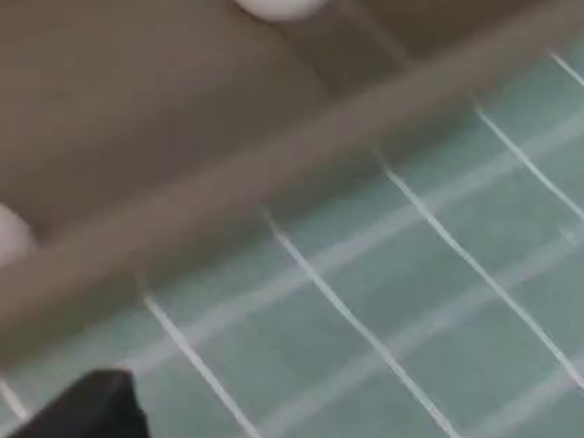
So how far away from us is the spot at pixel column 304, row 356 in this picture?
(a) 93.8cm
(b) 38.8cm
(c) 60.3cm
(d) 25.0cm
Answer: b
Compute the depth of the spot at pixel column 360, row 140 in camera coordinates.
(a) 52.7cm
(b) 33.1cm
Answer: b
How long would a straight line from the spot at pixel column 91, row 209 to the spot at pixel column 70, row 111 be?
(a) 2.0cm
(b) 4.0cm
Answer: b
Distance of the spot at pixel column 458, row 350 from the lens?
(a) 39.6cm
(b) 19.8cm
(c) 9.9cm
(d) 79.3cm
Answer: a
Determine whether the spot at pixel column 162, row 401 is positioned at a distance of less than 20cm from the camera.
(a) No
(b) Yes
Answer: a
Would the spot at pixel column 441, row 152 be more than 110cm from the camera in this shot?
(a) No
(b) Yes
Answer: a
